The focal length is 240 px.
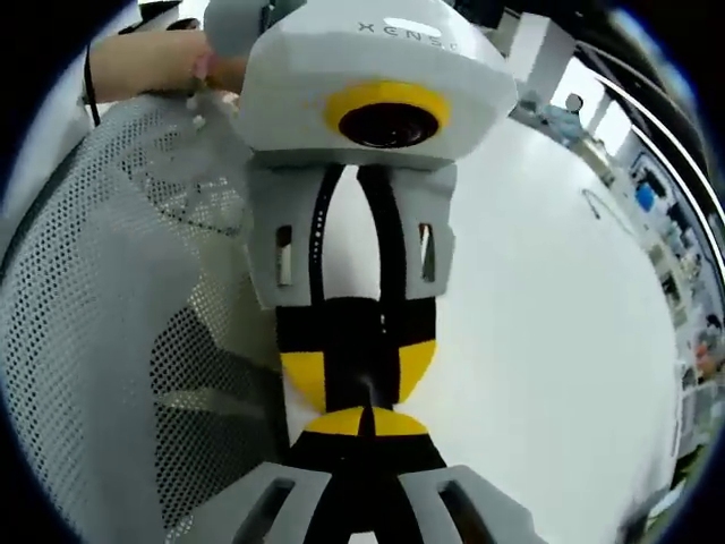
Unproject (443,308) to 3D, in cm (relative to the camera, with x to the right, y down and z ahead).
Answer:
(6.1, 1.3, 17.7)

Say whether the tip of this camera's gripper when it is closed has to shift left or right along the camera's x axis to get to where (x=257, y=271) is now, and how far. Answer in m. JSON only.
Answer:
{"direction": "left", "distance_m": 0.053}

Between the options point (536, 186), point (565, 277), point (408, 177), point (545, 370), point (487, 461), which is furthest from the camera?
point (536, 186)

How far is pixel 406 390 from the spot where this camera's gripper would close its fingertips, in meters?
0.014

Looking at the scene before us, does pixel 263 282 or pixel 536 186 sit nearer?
pixel 263 282

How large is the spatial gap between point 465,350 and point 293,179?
0.156 m

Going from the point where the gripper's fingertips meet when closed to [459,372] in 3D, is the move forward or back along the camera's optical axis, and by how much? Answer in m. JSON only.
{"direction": "forward", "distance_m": 0.028}

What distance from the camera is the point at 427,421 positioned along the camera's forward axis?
0.453 feet

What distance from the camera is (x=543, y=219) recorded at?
0.855ft

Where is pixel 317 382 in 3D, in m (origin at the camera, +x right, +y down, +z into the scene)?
(-0.022, 0.043, 0.107)

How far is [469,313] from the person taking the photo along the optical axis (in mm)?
177

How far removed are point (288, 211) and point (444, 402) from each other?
0.485 ft

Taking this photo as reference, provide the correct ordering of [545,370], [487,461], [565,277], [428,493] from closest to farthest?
[428,493]
[487,461]
[545,370]
[565,277]

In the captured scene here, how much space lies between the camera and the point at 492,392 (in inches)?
5.91

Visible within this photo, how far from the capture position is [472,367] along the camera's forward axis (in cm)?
15.8

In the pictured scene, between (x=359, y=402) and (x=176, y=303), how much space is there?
0.453 ft

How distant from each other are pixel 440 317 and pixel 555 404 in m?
0.144

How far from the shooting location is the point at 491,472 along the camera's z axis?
12.1 centimetres

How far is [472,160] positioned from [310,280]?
0.340m

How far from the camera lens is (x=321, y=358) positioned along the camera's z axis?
4.01 inches

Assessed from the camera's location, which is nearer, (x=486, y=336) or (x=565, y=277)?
(x=486, y=336)

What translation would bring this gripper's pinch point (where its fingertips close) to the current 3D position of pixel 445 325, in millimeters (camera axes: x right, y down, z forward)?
(49, -30, 43)

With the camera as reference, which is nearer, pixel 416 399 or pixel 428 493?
pixel 428 493

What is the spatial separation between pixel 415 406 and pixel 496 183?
30.9 centimetres

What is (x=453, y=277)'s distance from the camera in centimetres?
19.1

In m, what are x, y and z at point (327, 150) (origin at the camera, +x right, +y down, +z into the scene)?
(-0.011, -0.043, 0.062)

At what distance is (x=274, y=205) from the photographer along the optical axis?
0.080m
